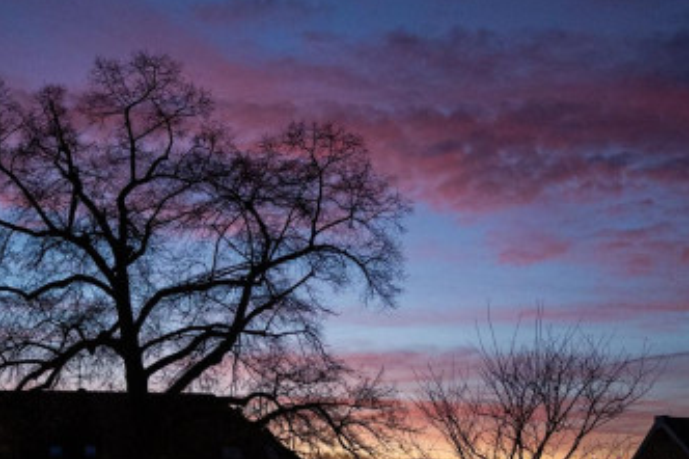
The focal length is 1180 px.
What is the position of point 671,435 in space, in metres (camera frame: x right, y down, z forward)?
(16.90, 10.62, 60.19)

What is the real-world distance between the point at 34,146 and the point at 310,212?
657 centimetres

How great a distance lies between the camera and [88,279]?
91.2ft

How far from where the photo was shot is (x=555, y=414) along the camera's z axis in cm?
2367

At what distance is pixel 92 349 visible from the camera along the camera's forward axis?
27.2 m

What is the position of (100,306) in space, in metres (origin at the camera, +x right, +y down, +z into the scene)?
(-5.66, 1.79, 27.58)

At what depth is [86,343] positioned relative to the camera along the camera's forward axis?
88.5 feet

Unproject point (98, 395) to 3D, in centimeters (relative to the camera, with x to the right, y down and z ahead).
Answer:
(-741, 501, 3562)

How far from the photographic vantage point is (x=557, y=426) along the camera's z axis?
77.4 ft

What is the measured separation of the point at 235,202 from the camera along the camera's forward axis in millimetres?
27979

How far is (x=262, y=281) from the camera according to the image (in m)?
28.6

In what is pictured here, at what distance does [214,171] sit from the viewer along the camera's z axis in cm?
2777

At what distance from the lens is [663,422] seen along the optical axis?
201 feet

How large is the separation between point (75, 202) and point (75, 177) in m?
0.59

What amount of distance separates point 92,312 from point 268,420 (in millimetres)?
4805
